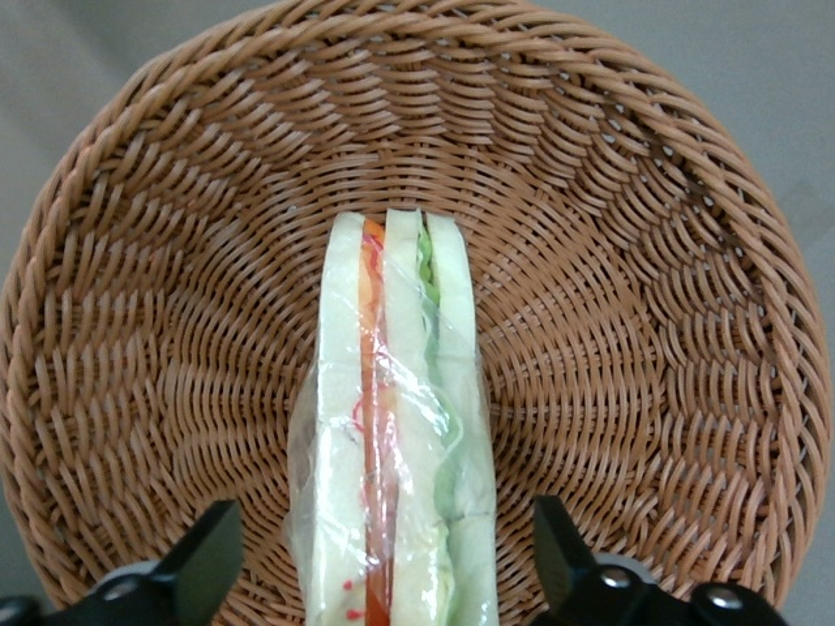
> Shift the hand to face the reddish-brown wicker basket seen at x=628, y=261: how much over and up or down? Report lengths in millimetres. No need to be exact.
The move is 96 mm right and 68 mm up.
> If the end effector wanted to touch the wrapped sandwich seen at x=397, y=442, how should it shift along each of its own axes? Report lengths in millimetres. No need to be exact.
5 mm right, 23 mm up and 23 mm back, relative to the hand.
> What is the projected distance from the fingertips to the reddish-brown wicker basket seen at x=628, y=261 along the approach direction? Report lengths in millimetres. No need to be exact.
53 mm along the approach axis.
